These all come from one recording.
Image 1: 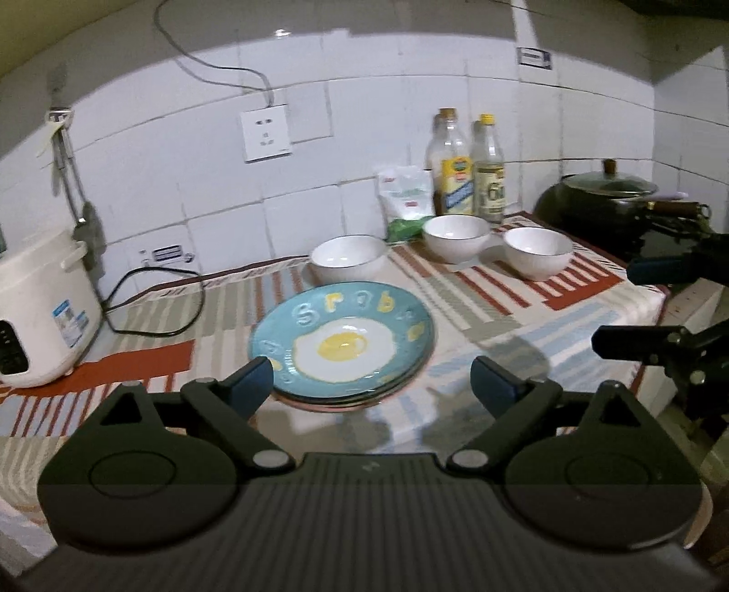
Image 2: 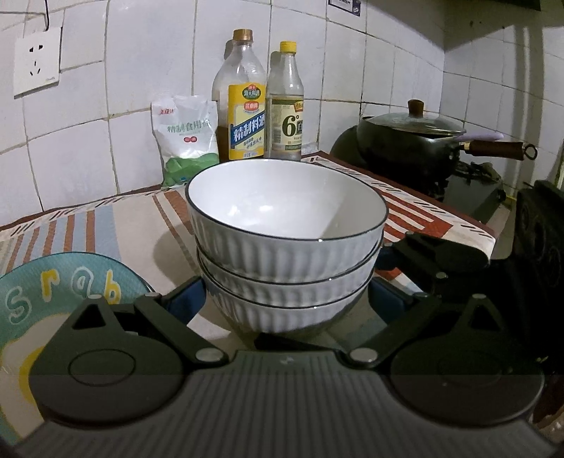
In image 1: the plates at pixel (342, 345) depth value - 37.8 cm.
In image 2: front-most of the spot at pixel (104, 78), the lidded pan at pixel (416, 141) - The spot at pixel (104, 78).
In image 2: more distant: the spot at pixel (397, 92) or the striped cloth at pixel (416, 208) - The spot at pixel (397, 92).
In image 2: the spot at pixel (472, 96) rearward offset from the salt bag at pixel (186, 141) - 42.7 cm.
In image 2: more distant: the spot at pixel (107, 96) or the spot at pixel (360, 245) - The spot at pixel (107, 96).
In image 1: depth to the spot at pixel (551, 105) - 69.4 cm.
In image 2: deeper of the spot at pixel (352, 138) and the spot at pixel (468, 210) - The spot at pixel (352, 138).
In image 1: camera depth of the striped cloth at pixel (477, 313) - 44.5 cm.
